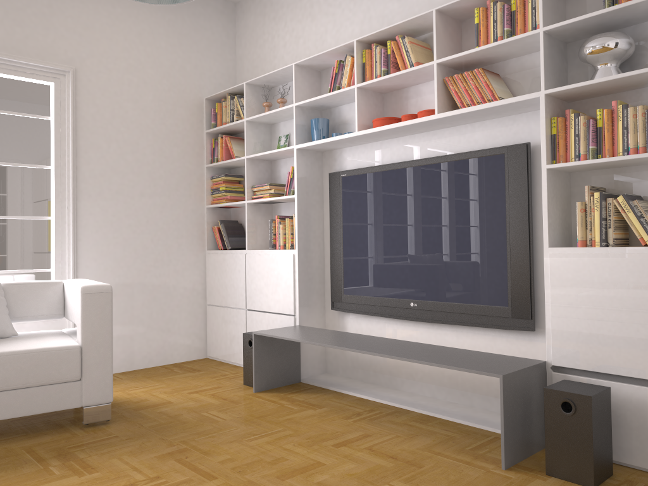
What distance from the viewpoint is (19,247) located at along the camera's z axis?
4.30 metres

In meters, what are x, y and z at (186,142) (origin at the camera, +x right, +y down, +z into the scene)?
(-1.28, -0.83, 5.23)

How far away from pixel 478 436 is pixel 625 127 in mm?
1751

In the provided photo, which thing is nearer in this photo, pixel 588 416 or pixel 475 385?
pixel 588 416

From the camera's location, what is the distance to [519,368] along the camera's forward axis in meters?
2.73

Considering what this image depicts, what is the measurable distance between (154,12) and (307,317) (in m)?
3.07

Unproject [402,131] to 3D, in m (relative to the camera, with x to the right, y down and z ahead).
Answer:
(0.53, -0.67, 3.78)

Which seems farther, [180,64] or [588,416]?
[180,64]

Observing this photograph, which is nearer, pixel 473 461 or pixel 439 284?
pixel 473 461

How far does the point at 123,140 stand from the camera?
15.8 ft

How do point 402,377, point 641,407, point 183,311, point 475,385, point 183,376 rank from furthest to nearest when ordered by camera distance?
point 183,311
point 183,376
point 402,377
point 475,385
point 641,407

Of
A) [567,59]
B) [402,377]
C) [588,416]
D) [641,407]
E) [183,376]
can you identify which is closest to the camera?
[588,416]

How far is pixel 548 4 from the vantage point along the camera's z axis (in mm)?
2962

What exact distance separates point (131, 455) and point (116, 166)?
2.70 meters

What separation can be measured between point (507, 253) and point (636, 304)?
82 cm

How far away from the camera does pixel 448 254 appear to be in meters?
3.57

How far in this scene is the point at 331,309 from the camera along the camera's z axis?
172 inches

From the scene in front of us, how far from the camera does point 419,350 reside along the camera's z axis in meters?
3.22

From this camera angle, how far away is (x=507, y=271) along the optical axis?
3.27 metres

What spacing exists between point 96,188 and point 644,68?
3.98 m

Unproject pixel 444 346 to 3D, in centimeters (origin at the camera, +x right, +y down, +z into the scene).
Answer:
(72, 69, 334)

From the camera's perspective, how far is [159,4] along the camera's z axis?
2787mm

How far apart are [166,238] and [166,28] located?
193cm
